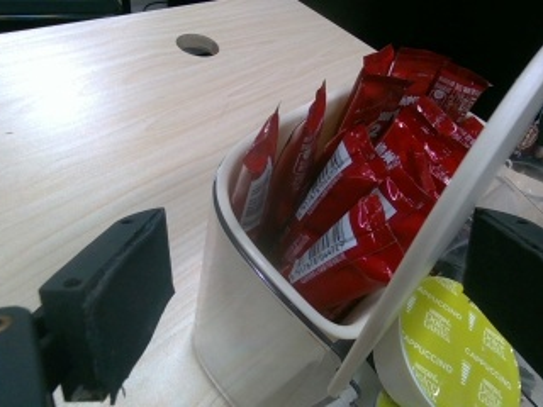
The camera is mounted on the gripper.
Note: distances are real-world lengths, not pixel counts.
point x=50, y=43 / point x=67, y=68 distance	45 mm.
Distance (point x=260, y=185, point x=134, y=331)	54 mm.
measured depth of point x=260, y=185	113 mm.
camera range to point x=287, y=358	121 mm.
